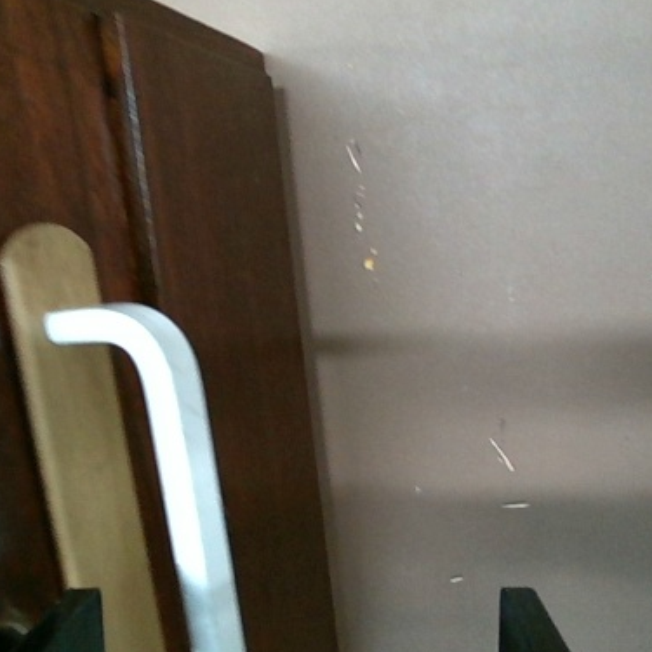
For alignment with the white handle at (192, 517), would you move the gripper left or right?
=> left
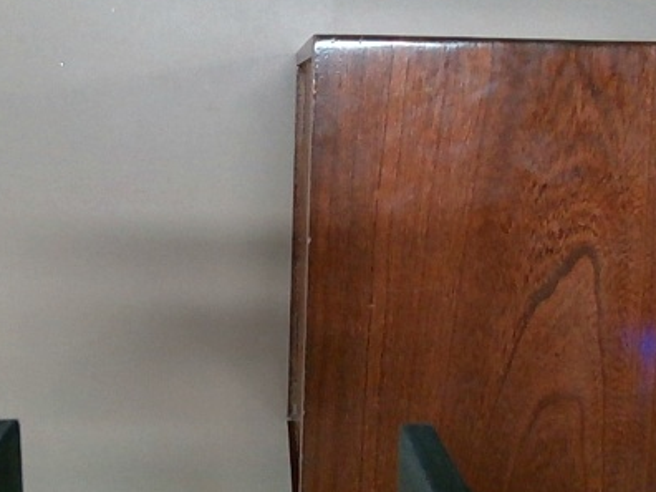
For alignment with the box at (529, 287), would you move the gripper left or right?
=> right
